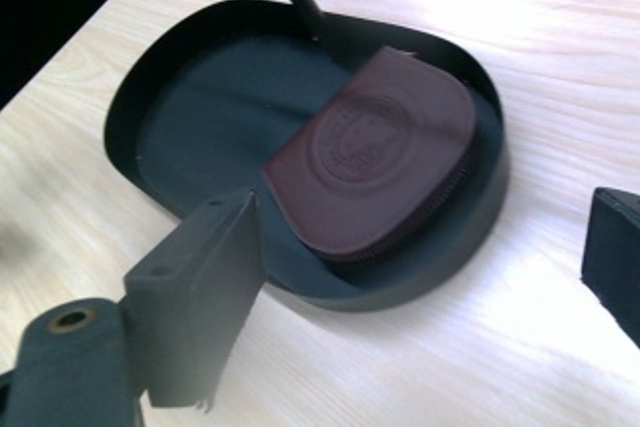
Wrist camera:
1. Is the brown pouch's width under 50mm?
no
